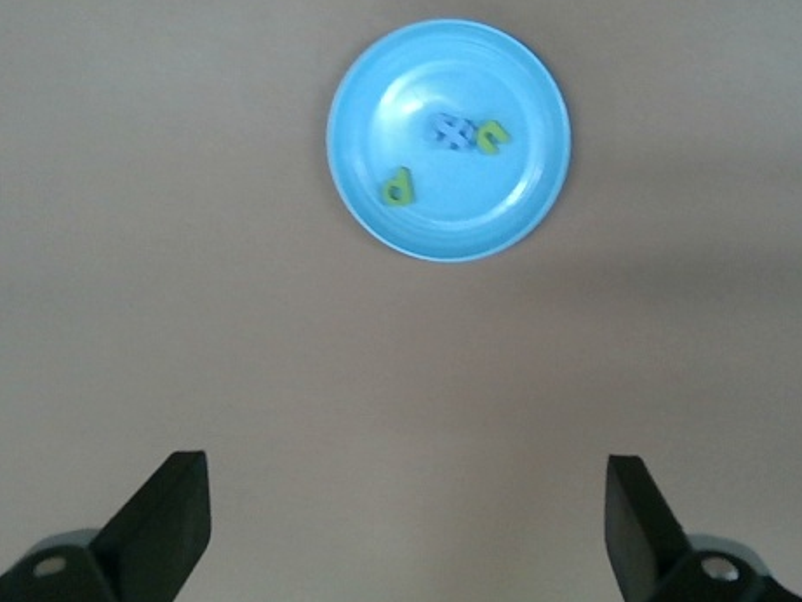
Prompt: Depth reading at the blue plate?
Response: About 57.3 cm from the camera.

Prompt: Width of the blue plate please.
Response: I'd say 20.0 cm.

